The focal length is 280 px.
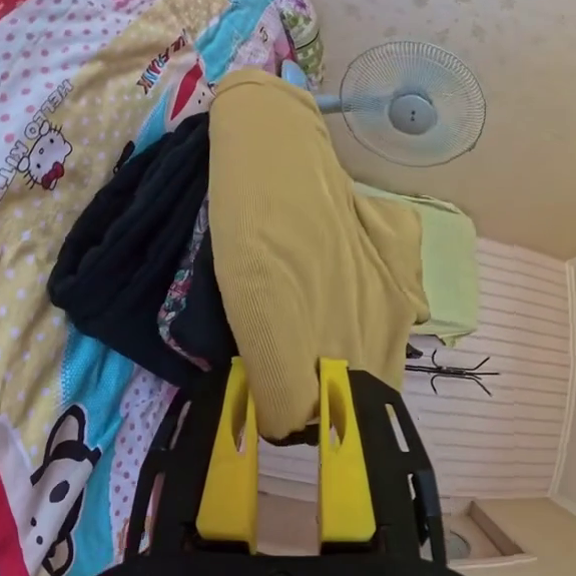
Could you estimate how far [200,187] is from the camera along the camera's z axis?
24.9 cm

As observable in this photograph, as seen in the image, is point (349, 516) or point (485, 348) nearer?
point (349, 516)

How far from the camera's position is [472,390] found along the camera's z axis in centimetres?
167.9

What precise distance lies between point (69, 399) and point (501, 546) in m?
2.241

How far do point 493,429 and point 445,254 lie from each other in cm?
135.1

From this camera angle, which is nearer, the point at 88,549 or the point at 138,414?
the point at 88,549

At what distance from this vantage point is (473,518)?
1.363 metres

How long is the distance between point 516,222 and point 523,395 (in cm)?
130.4

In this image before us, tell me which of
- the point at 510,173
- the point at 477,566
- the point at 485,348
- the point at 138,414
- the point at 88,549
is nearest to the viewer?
the point at 88,549

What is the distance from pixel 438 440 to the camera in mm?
1639

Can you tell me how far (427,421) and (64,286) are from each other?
209.6 cm

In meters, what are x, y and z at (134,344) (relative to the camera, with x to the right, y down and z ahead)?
(-0.136, 0.043, 0.227)

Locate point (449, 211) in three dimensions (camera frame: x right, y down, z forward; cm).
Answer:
(102.7, -54.7, 167.9)

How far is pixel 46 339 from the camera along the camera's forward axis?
0.173 m

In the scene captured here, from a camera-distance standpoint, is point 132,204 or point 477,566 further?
point 477,566

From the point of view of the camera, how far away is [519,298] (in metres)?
1.793

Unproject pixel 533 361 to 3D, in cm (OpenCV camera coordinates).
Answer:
(192.3, 43.1, 165.8)

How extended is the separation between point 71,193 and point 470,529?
2505mm

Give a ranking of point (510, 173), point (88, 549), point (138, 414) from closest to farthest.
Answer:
point (88, 549) → point (138, 414) → point (510, 173)

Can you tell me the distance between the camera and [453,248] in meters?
1.620

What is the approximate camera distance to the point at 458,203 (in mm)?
1747

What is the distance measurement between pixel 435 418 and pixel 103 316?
208.3cm

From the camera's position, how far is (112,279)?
0.192 metres
